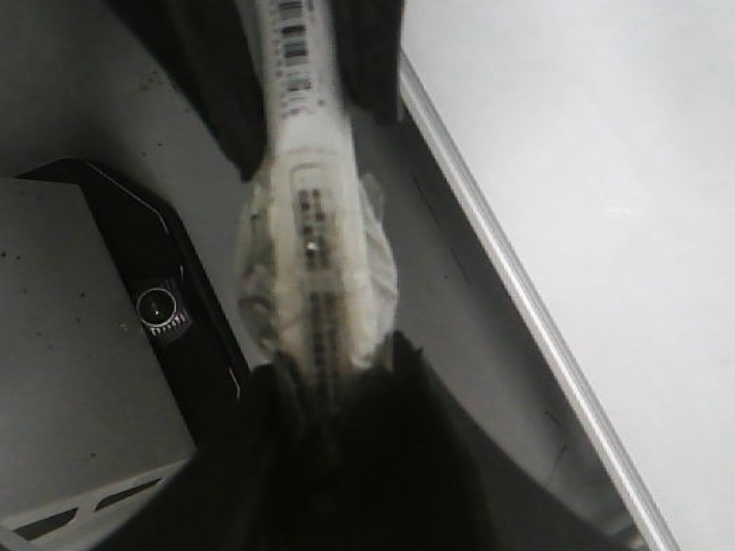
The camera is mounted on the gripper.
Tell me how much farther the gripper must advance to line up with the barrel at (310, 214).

1.0 cm

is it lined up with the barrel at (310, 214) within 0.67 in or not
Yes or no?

no

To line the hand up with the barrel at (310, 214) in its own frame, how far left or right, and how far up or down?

left by 0.7 cm; up by 3.2 cm

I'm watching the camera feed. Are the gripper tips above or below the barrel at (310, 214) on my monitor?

below

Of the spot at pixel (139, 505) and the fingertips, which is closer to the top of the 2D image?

the fingertips

